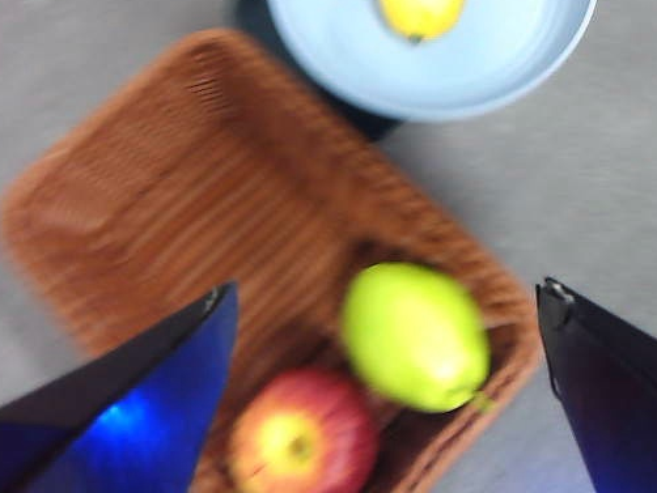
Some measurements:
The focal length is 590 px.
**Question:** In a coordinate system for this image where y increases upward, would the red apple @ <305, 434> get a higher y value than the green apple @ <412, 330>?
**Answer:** no

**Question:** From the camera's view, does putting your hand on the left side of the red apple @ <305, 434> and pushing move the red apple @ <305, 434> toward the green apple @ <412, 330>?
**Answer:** yes

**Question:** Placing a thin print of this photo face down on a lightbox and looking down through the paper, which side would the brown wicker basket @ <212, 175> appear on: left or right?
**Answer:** right

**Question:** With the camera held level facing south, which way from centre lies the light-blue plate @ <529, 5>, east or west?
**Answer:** west

